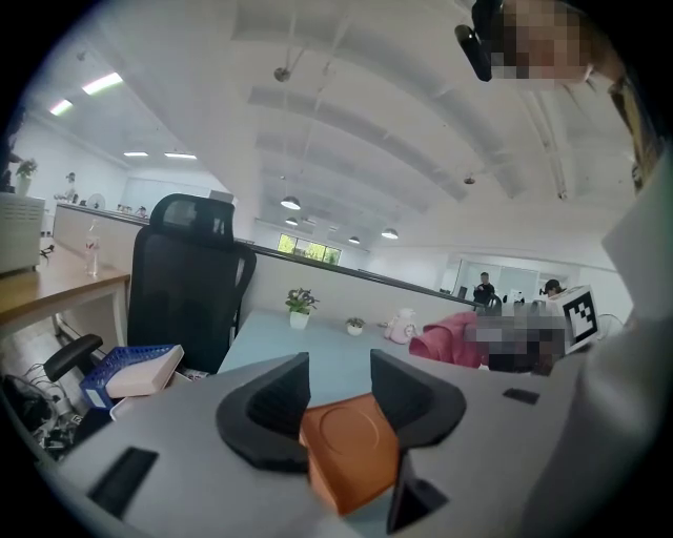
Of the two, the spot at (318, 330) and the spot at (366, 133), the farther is the spot at (366, 133).
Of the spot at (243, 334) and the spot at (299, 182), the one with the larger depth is the spot at (299, 182).
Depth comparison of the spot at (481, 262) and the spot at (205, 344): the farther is the spot at (481, 262).
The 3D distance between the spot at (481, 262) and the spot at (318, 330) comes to 5.19 meters.
